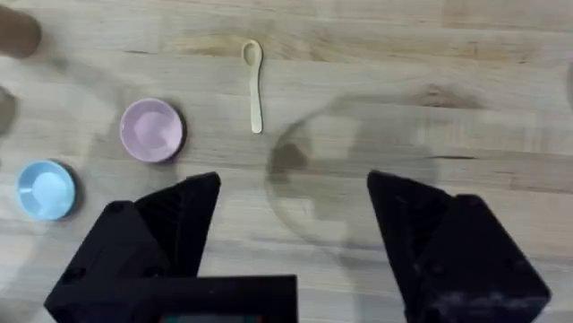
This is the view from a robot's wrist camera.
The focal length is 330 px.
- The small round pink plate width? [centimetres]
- I'd say 8.0 centimetres.
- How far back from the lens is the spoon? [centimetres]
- Depth: 39.5 centimetres.
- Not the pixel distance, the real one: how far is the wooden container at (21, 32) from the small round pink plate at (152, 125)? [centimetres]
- Roughly 18.7 centimetres in a straight line.
